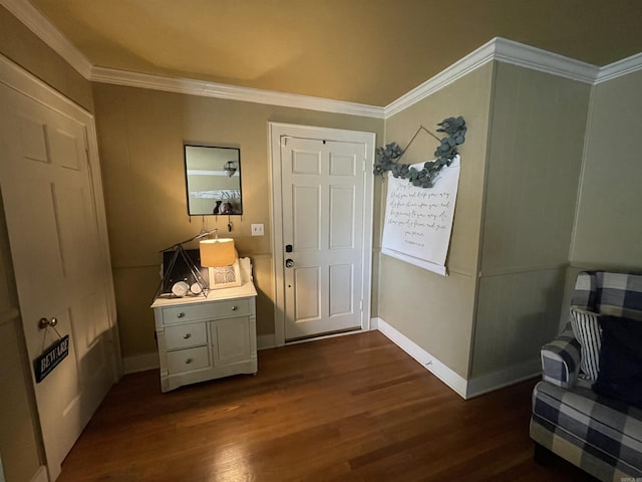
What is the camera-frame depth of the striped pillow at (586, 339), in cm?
139.5
